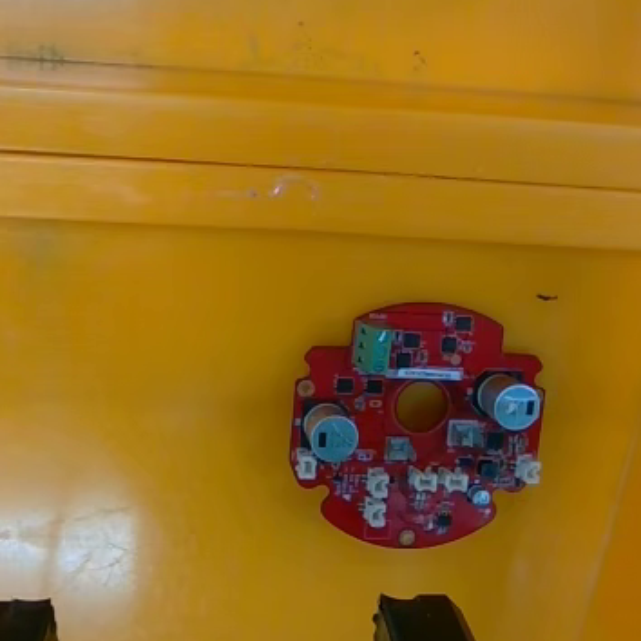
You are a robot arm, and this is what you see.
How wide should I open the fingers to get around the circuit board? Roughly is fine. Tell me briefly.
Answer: Close to 90mm.
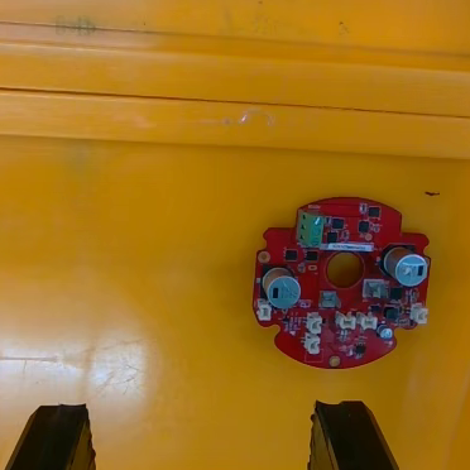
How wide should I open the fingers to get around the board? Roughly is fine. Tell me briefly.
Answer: Close to 90mm.
